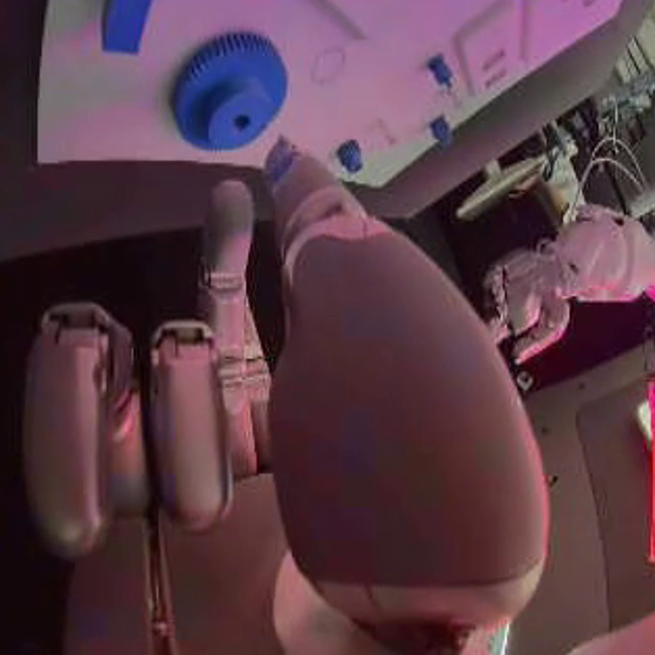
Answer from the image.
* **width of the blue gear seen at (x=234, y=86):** 0.06 m
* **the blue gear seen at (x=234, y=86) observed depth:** 0.11 m
